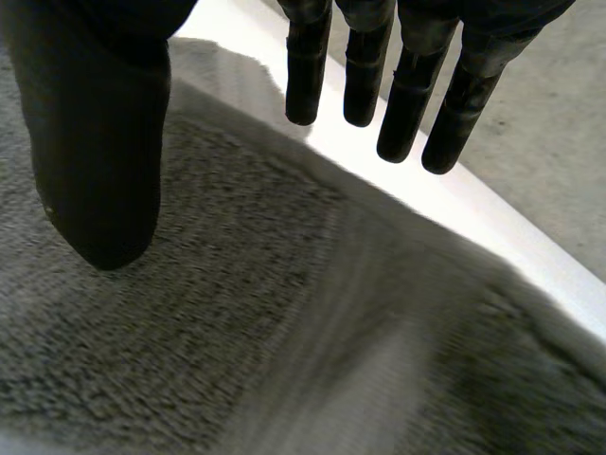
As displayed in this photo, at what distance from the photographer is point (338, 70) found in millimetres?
607

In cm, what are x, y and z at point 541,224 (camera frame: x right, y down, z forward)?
(34.0, 0.0, 52.0)

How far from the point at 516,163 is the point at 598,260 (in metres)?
0.164

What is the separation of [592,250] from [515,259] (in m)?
0.183

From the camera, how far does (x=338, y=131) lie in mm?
454

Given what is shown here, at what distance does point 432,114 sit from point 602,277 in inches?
12.76

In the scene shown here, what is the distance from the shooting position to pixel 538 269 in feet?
1.311

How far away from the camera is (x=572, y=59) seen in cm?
46.8

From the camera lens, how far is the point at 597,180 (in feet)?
1.554

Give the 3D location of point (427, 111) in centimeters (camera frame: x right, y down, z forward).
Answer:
(20.1, -17.8, 58.6)

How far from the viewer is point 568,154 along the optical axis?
48.7 centimetres

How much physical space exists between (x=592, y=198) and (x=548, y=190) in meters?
0.049

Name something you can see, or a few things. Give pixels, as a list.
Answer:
- towel (237,314)

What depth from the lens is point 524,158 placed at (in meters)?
0.520

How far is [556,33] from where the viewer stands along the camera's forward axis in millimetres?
473
